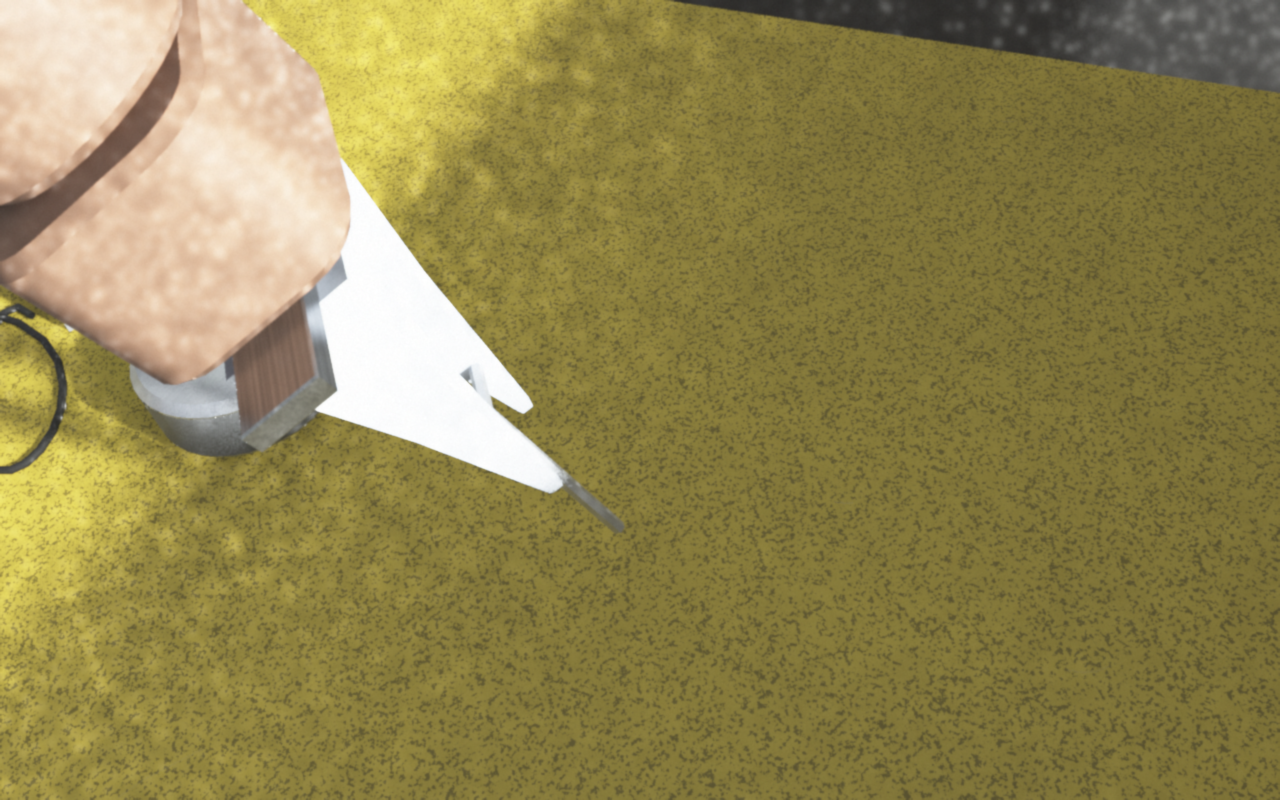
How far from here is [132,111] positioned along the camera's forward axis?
21.4 cm

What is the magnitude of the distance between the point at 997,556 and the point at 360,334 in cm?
27.3

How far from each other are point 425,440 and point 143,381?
0.864ft

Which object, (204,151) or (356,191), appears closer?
(204,151)

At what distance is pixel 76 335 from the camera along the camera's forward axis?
573mm

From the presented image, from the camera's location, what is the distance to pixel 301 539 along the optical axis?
0.48 m

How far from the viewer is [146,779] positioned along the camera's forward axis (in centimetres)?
41.8

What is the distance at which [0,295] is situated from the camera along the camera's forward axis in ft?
1.97

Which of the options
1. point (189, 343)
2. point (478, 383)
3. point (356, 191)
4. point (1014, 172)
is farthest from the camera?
point (1014, 172)

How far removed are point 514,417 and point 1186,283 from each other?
295 millimetres

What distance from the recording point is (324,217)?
22.7 centimetres

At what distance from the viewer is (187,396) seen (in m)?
0.49

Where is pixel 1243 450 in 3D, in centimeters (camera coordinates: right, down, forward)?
(23.0, 1.9, 44.9)

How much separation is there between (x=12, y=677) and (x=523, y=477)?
265 mm

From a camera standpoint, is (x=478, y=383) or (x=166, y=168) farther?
(x=478, y=383)

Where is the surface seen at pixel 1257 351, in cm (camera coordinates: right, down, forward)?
(25.1, -2.0, 47.8)

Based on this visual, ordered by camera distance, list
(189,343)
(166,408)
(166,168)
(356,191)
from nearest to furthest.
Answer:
1. (166,168)
2. (189,343)
3. (356,191)
4. (166,408)

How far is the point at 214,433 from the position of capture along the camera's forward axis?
49.3cm

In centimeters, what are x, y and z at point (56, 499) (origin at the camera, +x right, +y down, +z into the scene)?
(-25.1, 4.3, 50.7)

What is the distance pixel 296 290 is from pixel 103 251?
3.5cm

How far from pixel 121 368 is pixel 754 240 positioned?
30.4 cm

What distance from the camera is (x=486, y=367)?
1.098ft

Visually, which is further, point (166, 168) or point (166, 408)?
point (166, 408)
